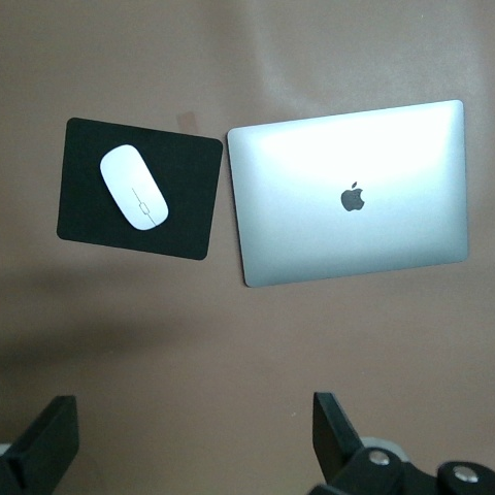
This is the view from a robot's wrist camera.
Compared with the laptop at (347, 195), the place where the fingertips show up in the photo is lower.
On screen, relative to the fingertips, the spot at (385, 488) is lower.
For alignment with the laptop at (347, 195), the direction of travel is right.
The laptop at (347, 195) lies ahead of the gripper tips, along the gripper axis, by 37 centimetres.
